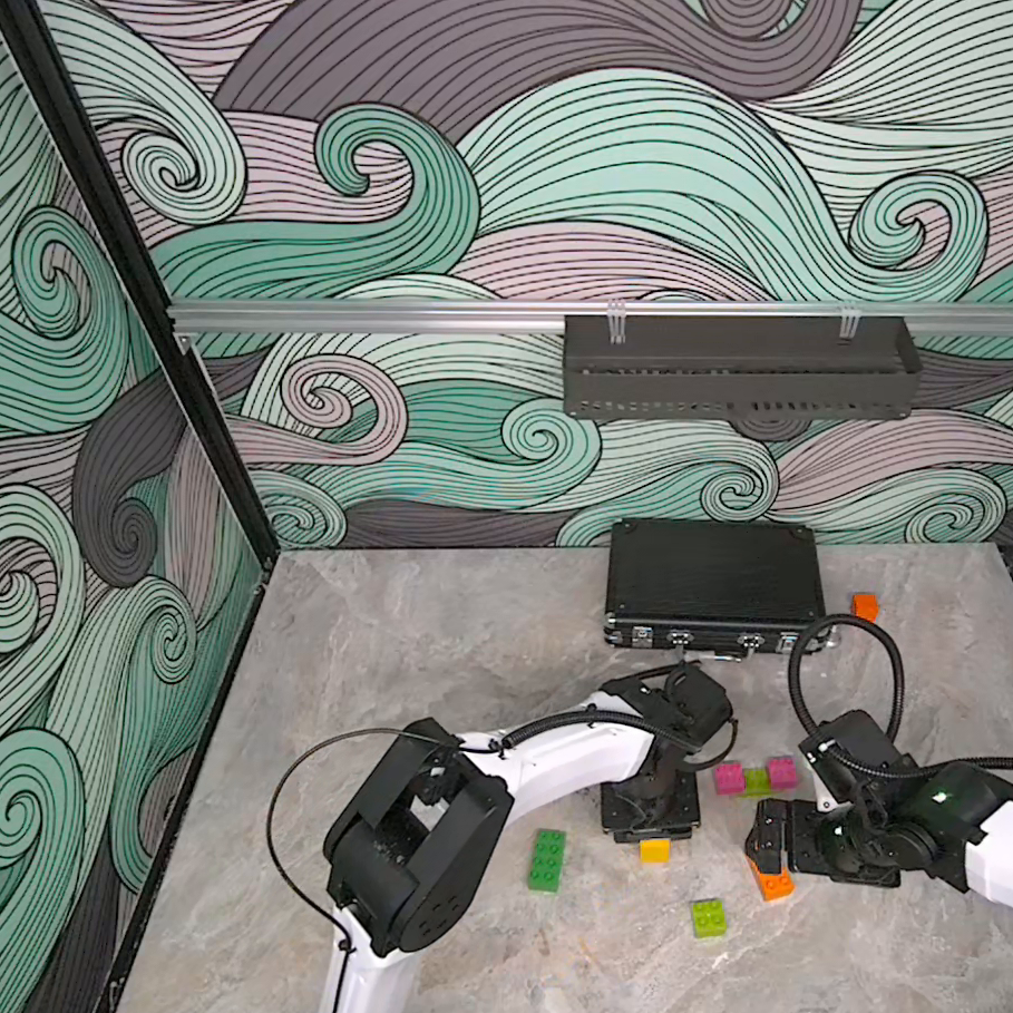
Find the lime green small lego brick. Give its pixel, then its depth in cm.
(708, 917), 86.3 cm
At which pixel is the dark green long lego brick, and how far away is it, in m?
(549, 854), 0.911 m
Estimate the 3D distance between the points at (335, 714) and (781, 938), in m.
0.611
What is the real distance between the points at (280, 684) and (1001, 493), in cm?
106.9
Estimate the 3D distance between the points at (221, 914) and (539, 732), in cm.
53.9
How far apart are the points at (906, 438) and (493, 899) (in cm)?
81.6
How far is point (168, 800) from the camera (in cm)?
101.1
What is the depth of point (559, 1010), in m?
0.821
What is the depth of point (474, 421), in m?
1.116
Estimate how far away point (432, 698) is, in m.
1.068
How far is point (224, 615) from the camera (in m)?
1.158
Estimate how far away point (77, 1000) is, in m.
0.842
